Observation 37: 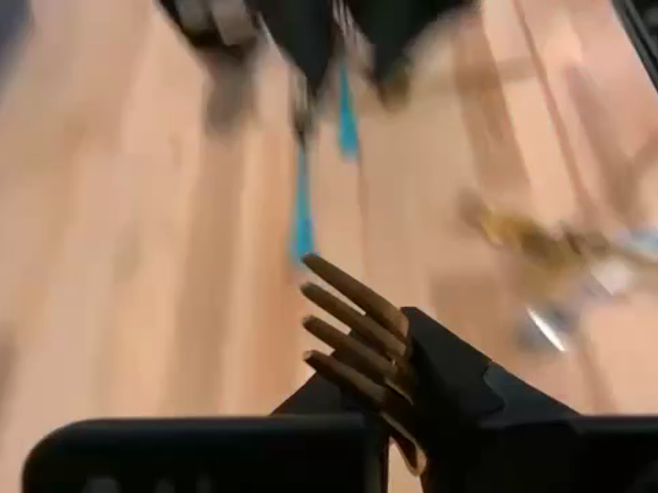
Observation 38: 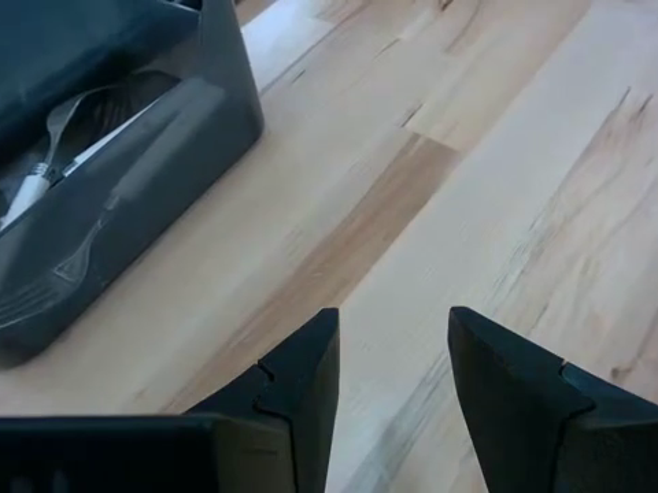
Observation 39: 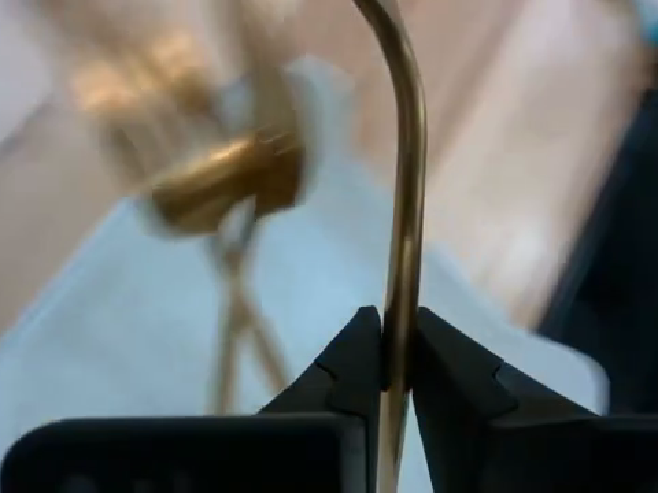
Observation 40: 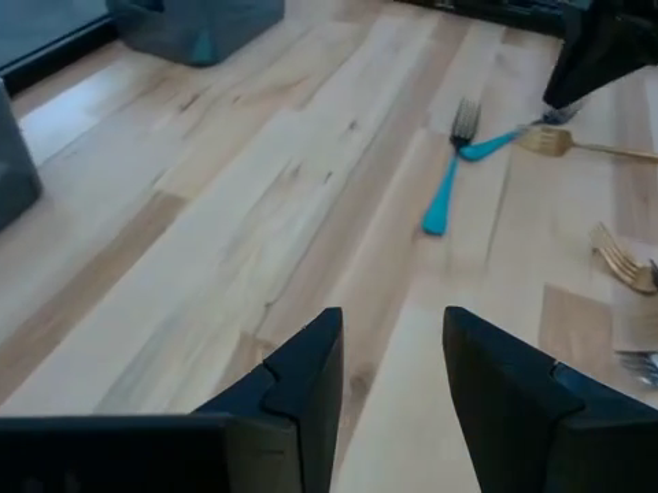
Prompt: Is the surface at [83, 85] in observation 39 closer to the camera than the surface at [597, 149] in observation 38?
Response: Yes

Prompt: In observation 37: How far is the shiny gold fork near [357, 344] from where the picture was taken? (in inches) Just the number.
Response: 3.3

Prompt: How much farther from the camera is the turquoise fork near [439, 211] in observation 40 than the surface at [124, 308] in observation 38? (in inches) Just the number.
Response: 5.5

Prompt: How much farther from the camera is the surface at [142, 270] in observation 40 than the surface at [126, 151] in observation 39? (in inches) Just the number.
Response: 5.1

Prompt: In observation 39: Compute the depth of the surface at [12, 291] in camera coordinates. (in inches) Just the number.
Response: 6.1

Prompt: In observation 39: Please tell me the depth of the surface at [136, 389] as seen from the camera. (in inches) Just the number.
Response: 6.8

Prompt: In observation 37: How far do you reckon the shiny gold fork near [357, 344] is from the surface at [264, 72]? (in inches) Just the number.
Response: 14.5

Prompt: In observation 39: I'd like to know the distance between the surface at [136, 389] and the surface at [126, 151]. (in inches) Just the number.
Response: 3.6

